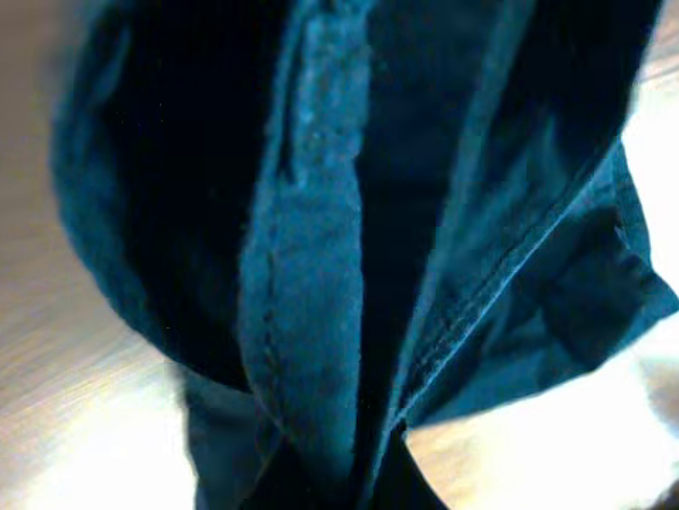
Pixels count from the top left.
I'd like the distance from the camera to pixel (106, 29). Use a full sentence. In camera coordinates, pixel (106, 29) has a depth of 9.7 inches.
Let me know the depth of pixel (128, 94). Use a full sentence. Pixel (128, 94) is at a depth of 10.0 inches.
What's the distance from my viewpoint to pixel (20, 97)? Use a full sentence. The depth of pixel (20, 97) is 9.9 inches.
